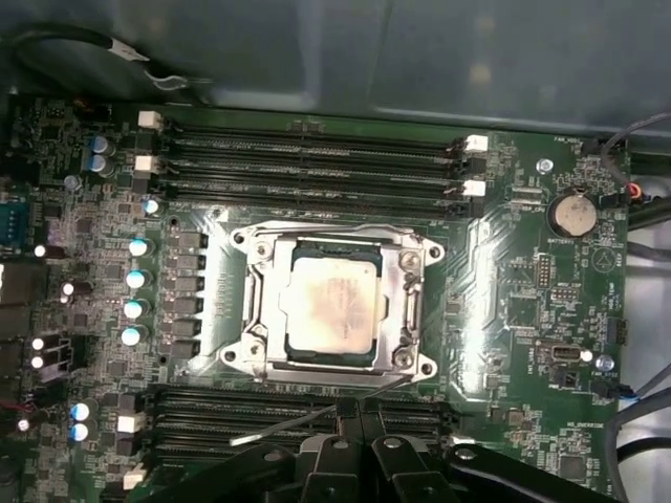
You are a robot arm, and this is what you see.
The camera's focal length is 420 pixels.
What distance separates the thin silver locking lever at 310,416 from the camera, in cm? It's 19.2 cm away.
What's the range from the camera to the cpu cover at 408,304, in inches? Roughly 7.6 in from the viewpoint.
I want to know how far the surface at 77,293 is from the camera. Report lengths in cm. 18.8 cm or so.
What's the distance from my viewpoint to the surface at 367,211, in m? It's 0.199 m away.
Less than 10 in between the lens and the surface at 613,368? yep
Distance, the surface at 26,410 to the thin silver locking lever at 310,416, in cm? Roughly 12.9 cm in a straight line.
